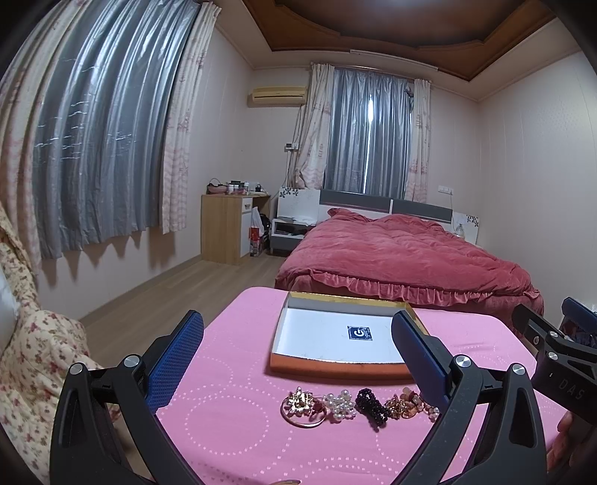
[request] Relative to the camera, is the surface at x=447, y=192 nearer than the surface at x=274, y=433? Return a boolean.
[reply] false
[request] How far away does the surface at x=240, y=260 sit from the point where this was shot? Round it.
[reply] ~2.2 meters
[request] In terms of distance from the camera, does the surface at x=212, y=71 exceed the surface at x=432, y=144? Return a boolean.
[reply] false
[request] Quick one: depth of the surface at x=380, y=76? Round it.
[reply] ~2.2 meters
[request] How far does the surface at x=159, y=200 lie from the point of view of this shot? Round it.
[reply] ~1.4 meters
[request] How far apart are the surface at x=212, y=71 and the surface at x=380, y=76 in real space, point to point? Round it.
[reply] ~2.1 meters
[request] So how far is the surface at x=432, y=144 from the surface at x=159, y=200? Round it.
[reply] ~2.9 meters
